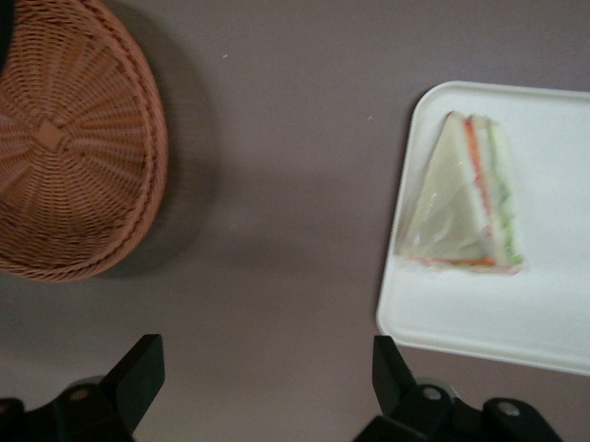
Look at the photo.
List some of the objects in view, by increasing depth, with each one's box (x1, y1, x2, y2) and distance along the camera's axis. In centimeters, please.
- wrapped sandwich: [402, 111, 524, 272], 32.8 cm
- white plastic tray: [377, 82, 590, 374], 36.1 cm
- brown wicker basket: [0, 0, 168, 281], 36.5 cm

